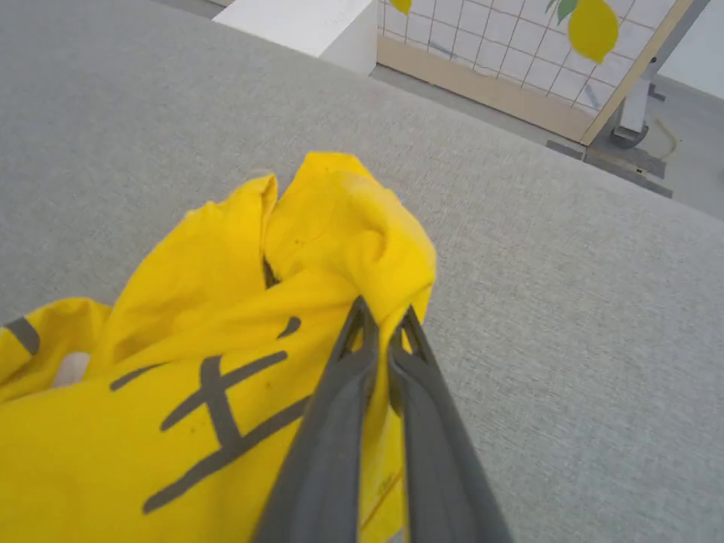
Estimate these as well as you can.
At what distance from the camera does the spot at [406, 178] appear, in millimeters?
223 mm or so.

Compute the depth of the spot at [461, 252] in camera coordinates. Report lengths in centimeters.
Roughly 20 cm.

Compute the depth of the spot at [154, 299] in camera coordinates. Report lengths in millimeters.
147 mm.

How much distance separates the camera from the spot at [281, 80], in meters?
Maybe 0.26 m.

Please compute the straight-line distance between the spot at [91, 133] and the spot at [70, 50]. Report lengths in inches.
Estimated: 4 in.

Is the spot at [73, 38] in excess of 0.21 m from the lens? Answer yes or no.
Yes.

